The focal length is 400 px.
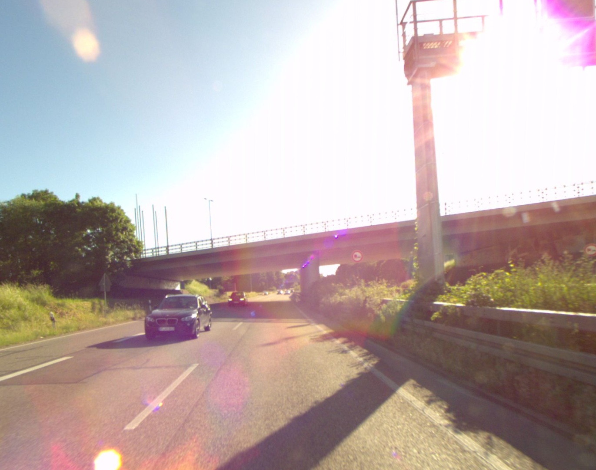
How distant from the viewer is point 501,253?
5098 centimetres

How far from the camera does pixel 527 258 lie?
43809 millimetres

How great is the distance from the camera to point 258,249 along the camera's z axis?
146 ft

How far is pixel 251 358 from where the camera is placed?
9358 mm

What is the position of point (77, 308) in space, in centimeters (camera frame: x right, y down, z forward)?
(-1601, 528, 2707)

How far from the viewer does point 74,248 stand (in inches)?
1679

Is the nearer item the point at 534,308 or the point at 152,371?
the point at 534,308

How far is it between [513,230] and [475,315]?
37.4 m

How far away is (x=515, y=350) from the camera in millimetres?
5859

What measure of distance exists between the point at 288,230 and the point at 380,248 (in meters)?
12.4

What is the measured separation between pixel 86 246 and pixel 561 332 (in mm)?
46840

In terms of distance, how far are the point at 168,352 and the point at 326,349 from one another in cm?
443

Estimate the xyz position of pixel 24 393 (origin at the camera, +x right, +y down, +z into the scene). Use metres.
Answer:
(-4.84, 2.78, 6.33)

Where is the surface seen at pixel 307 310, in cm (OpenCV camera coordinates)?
(55, 551, 2798)

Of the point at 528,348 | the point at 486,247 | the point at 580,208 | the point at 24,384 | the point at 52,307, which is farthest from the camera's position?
the point at 486,247

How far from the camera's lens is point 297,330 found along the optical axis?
51.2 ft

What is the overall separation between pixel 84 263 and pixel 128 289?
362 inches

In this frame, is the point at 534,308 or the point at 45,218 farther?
the point at 45,218

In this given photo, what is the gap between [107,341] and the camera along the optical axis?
540 inches

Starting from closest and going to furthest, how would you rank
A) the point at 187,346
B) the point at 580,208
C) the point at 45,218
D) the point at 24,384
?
the point at 24,384
the point at 187,346
the point at 580,208
the point at 45,218

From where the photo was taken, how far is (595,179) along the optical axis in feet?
105

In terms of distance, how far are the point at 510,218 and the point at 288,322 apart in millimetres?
25493

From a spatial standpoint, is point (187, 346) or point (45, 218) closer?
point (187, 346)
